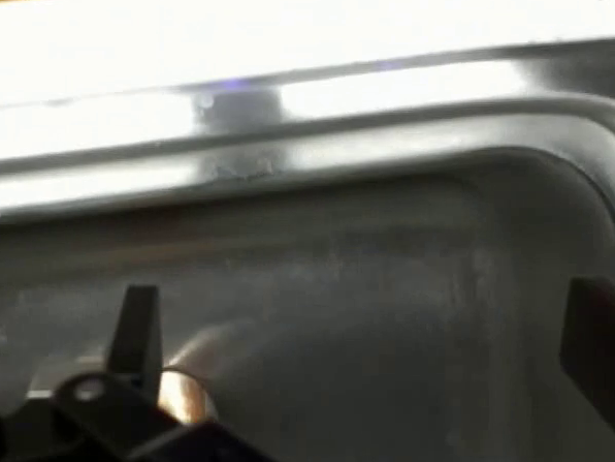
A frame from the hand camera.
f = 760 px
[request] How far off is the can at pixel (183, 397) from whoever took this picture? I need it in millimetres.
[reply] The depth at the can at pixel (183, 397) is 410 mm.
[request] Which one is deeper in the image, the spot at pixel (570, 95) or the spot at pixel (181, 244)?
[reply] Of the pair the spot at pixel (181, 244) and the spot at pixel (570, 95), the one farther out is the spot at pixel (181, 244).
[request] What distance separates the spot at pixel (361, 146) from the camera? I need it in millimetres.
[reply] The spot at pixel (361, 146) is at a depth of 304 mm.
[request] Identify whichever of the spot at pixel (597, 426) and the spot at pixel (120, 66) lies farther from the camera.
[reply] Comparing the spot at pixel (120, 66) and the spot at pixel (597, 426), the more distant object is the spot at pixel (597, 426).
